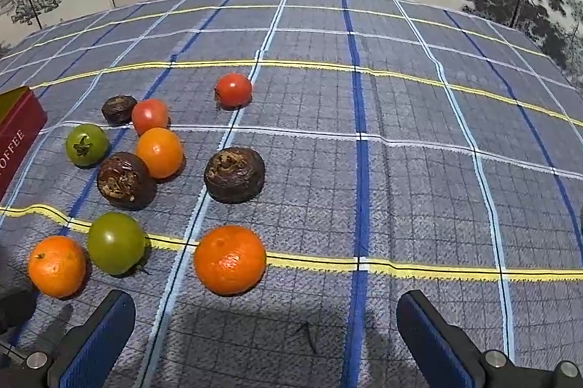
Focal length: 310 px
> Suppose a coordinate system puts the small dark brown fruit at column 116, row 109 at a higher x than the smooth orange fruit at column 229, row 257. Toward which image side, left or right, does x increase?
left
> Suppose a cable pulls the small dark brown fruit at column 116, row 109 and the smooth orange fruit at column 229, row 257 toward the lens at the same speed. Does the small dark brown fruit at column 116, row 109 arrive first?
no
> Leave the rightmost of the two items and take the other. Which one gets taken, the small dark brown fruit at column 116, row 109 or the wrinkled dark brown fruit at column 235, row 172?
the small dark brown fruit
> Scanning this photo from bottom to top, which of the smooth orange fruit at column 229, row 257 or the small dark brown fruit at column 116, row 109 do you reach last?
the small dark brown fruit
